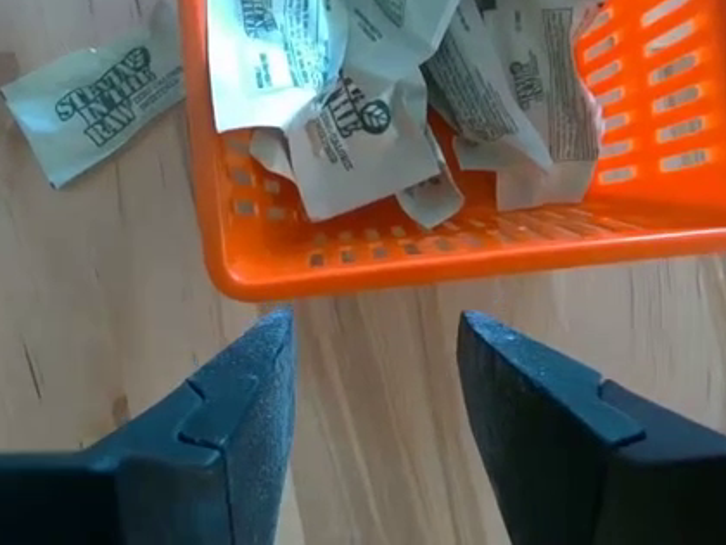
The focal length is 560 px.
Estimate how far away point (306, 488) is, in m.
0.168
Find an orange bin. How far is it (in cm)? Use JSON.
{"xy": [680, 199], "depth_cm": 12.8}
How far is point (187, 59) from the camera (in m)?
0.114
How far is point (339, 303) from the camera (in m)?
0.169
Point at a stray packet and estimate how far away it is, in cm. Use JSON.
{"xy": [82, 104], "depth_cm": 16.8}
